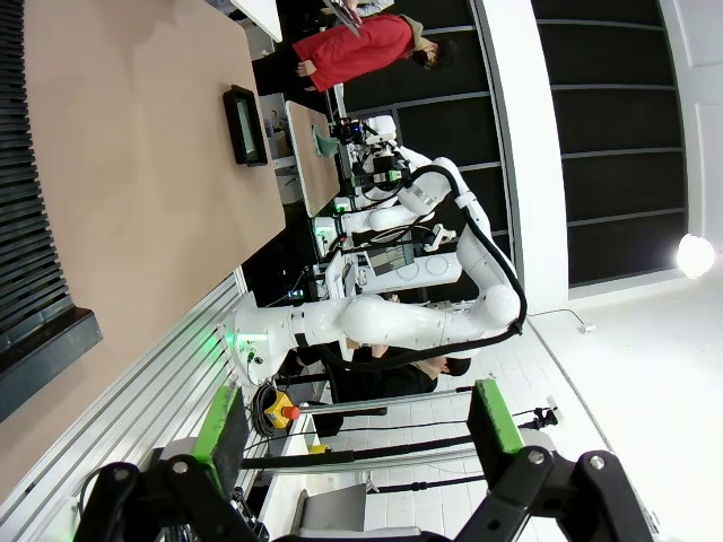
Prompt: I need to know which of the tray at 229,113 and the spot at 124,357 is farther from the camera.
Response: The tray at 229,113

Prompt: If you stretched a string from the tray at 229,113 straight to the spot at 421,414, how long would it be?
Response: 3.35 metres

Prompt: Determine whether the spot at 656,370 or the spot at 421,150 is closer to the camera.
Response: The spot at 656,370

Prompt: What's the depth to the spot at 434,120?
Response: 4.48 metres

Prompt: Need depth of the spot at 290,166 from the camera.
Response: 2.17 metres

